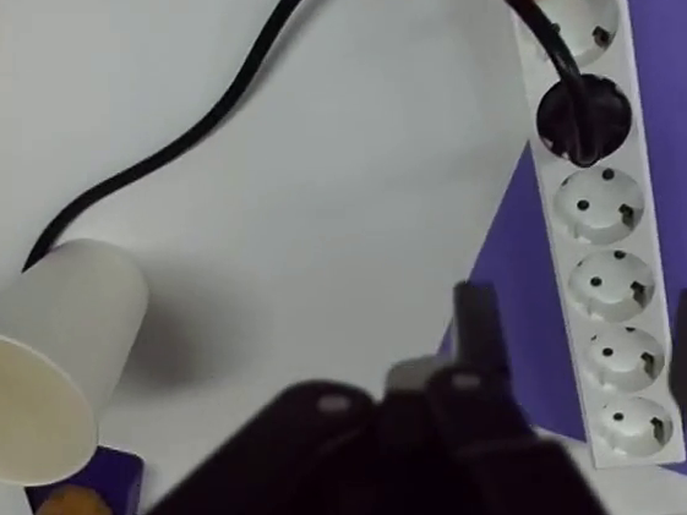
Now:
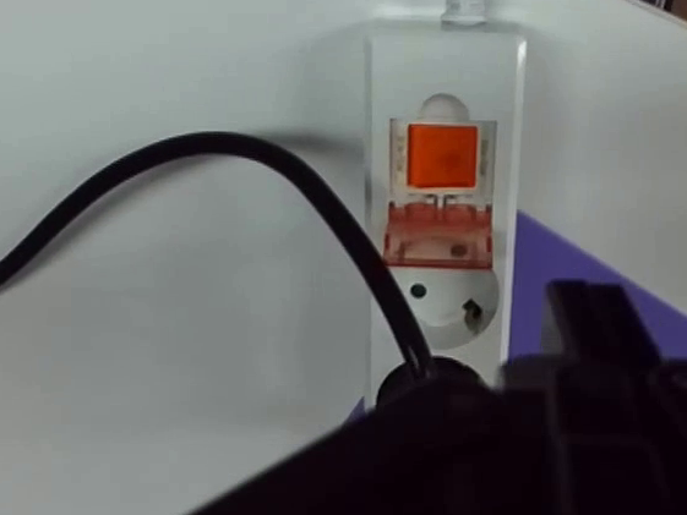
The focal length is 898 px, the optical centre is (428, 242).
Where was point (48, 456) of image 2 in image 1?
[297, 239]
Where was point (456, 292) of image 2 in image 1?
[585, 23]
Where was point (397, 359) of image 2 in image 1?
[550, 78]
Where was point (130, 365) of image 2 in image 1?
[343, 151]
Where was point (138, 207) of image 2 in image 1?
[323, 18]
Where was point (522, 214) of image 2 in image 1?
out of view
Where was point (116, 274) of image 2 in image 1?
[318, 78]
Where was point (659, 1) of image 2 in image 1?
out of view
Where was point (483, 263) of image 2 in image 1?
out of view
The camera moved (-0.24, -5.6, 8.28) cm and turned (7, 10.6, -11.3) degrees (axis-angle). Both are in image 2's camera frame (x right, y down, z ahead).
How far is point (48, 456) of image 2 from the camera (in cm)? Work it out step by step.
Same point in image 1: (297, 239)
Lens distortion: small
Corrected for the turn = (297, 239) rotated by (-7, -10.6, 11.3) degrees = (112, 307)
Shift in y = 307 − 456 = -149 px
Pixels from centre = 307 − 242 = 65 px
Depth = (focal length × move down − pixels from centre × move ahead) ÷ shift = (898 × (-5.6) − 65 × 8.28) ÷ (-149) = (-5028.8 − 538.2) ÷ (-149) = -5567 ÷ (-149) = 37.4 cm
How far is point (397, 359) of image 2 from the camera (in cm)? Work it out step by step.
Same point in image 1: (550, 78)
Lens distortion: small
Corrected for the turn = (550, 78) rotated by (-7, -10.6, 11.3) degrees = (402, 200)
Shift in y = 200 − 359 = -159 px
Pixels from centre = 200 − 242 = -42 px
Depth = (focal length × move down − pixels from centre × move ahead) ÷ shift = (898 × (-5.6) − (-42) × 8.28) ÷ (-159) = (-5028.8 − (-347.76)) ÷ (-159) = -4681.04 ÷ (-159) = 29.4 cm
